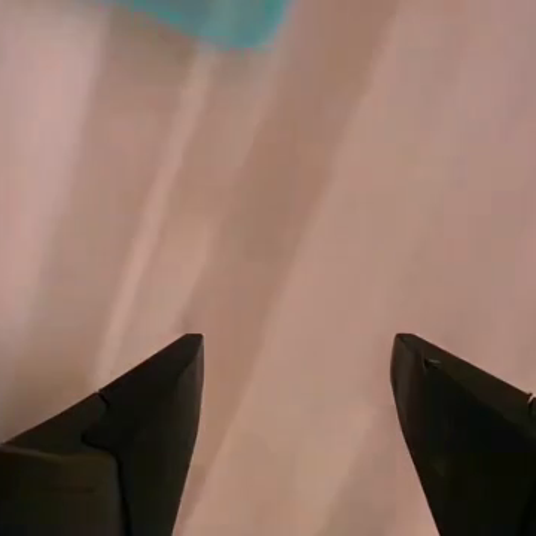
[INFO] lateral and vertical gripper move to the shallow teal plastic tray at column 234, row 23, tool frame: Left: 2.3 centimeters, up: 9.4 centimeters.
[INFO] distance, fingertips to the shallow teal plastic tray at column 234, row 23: 21.7 centimeters.
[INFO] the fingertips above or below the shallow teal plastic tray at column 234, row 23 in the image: Below.
